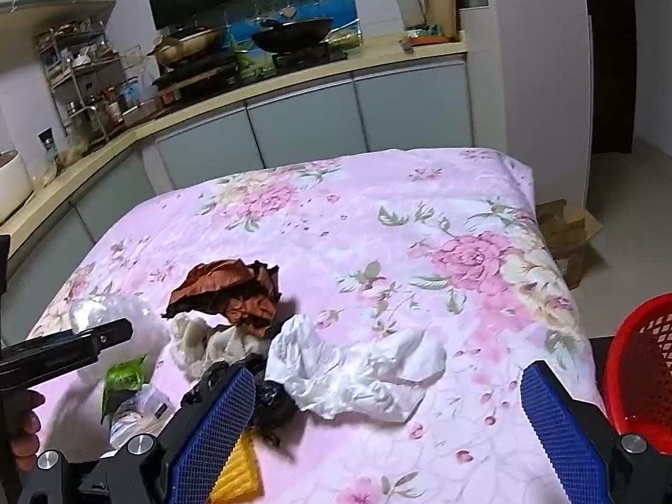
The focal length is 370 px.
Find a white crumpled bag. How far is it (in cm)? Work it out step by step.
Location: (355, 369)
Edge pixels: (267, 362), (435, 381)
Size in the image = sqrt((435 - 267)^2 + (381 - 362)^2) = 169 px
Real size ≈ 10.4 cm
Distance = focal length * real size / size in the image = 370 * 10.4 / 169 = 22.8 cm
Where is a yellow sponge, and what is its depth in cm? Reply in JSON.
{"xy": [238, 472], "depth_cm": 17.8}
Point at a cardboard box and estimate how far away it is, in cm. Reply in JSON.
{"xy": [567, 236], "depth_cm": 105.0}
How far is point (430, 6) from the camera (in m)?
1.169
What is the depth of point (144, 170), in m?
1.102
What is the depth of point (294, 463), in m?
0.195
